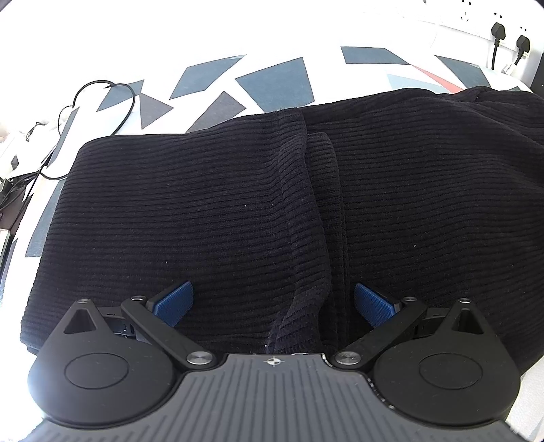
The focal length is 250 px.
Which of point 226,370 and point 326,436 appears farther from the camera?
point 226,370

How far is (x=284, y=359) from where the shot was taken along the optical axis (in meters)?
0.06

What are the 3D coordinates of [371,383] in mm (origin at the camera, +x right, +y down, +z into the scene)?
(24, 40, 50)

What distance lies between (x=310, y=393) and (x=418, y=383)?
0.088 feet

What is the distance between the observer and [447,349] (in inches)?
2.10

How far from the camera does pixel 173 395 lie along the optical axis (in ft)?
0.15

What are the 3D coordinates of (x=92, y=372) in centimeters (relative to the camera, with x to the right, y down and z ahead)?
(-4.6, 3.8, 4.3)

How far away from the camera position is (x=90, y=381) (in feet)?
0.13

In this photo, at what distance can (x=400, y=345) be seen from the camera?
60 mm

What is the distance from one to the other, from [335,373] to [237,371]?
2.5 cm

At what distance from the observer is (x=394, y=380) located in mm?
47

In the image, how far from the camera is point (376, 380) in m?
0.05

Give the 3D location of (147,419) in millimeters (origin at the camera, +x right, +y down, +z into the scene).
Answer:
(-26, 41, 35)

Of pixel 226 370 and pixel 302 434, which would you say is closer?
pixel 302 434

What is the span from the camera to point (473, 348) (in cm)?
5.0

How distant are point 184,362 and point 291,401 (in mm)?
31

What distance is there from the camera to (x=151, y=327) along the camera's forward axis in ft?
0.24

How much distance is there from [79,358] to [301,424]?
0.198 ft

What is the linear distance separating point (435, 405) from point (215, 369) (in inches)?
2.15
